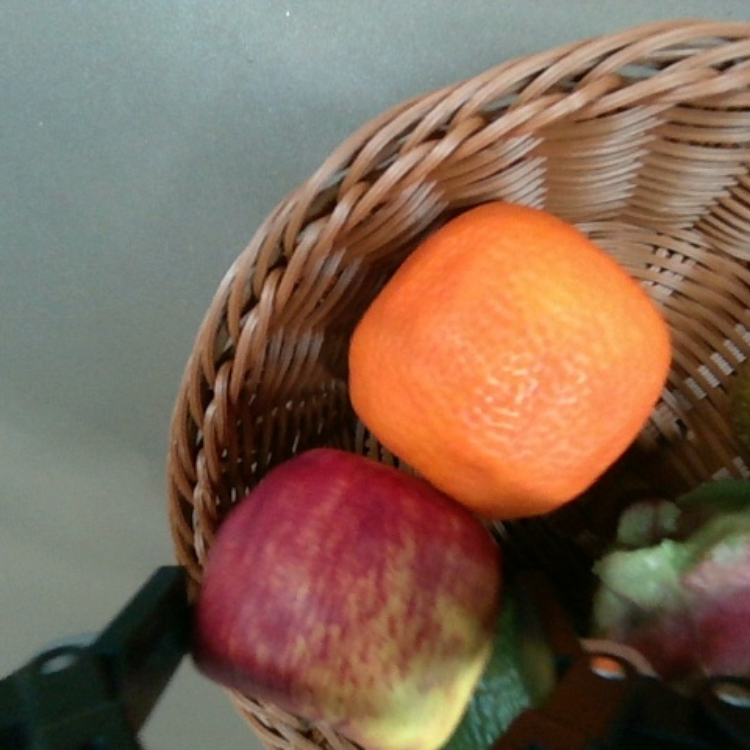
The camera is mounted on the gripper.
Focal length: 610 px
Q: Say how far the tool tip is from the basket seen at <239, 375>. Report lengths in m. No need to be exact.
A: 0.07 meters
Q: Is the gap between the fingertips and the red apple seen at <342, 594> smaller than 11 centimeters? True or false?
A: true
